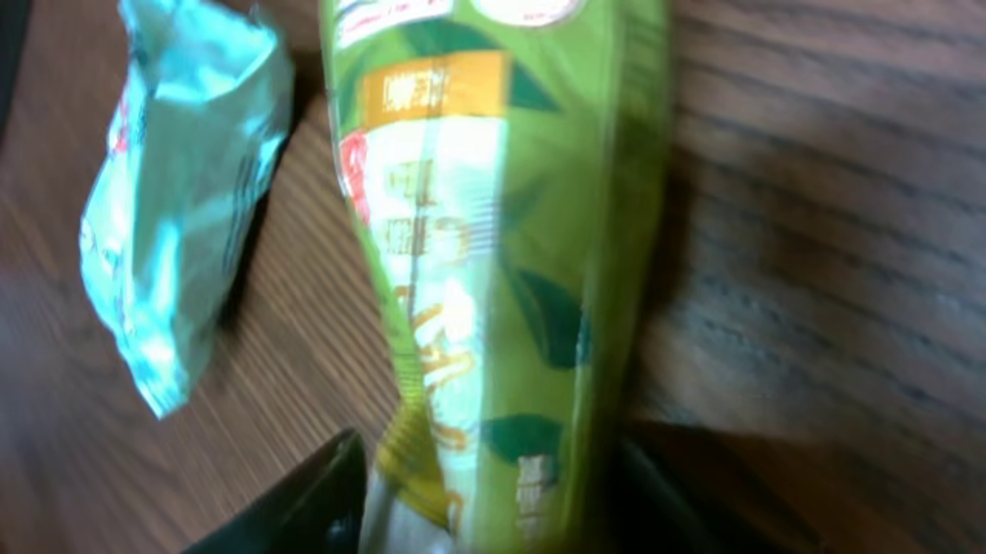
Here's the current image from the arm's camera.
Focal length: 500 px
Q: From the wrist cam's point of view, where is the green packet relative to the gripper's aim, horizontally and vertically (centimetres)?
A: 0.1 right / 6.3 up
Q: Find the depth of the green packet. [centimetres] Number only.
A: 6.3
